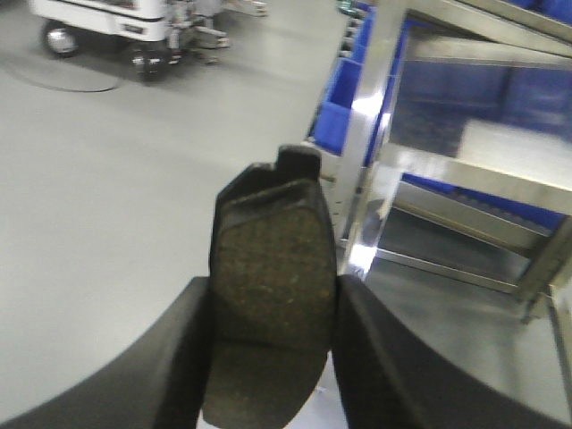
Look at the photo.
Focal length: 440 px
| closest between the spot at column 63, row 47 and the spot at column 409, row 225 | spot at column 409, row 225 |
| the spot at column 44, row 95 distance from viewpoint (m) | 2.08 |
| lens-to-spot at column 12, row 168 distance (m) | 1.67 |
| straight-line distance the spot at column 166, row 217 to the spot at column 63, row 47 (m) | 1.34 |
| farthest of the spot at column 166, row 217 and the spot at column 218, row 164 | spot at column 218, row 164 |
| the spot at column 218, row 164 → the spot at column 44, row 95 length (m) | 0.95 |
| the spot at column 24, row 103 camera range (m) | 2.01 |
